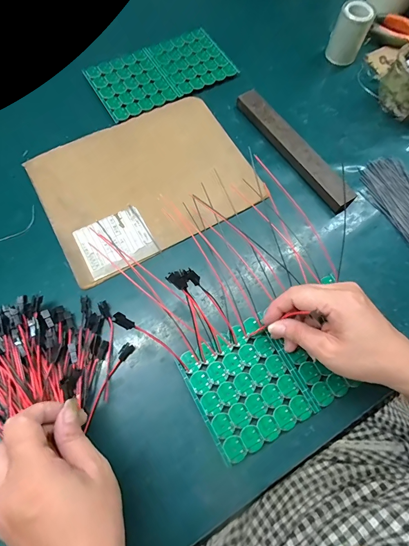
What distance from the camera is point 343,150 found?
0.434 meters

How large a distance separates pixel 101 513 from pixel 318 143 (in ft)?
1.548

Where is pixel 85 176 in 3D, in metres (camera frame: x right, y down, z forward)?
(-0.151, -0.123, 0.397)

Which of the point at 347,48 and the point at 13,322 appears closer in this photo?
the point at 13,322

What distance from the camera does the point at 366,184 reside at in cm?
41.2

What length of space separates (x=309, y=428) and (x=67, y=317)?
26.9cm

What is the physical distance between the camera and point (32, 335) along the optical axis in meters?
0.295

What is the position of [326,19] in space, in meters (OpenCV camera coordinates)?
(0.212, -0.440, 0.549)

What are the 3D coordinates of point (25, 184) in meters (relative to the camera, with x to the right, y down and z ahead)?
(-0.226, -0.112, 0.392)

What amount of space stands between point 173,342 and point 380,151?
37.8 cm

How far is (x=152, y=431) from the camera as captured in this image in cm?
29.7

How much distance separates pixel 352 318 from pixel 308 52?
0.501 meters

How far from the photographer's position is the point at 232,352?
317mm

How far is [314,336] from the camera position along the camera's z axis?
0.272m

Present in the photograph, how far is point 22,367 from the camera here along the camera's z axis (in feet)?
0.948

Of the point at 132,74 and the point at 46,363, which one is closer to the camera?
the point at 46,363

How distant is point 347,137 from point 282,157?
103 millimetres

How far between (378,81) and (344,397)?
18.45 inches

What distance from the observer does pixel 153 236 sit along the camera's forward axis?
0.368 meters

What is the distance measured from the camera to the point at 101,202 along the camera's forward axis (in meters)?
0.385

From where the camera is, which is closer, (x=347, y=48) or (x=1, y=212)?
(x=1, y=212)

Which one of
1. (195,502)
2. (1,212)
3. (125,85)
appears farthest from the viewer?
(125,85)

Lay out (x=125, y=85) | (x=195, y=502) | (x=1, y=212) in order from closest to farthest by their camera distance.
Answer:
(x=195, y=502) → (x=1, y=212) → (x=125, y=85)
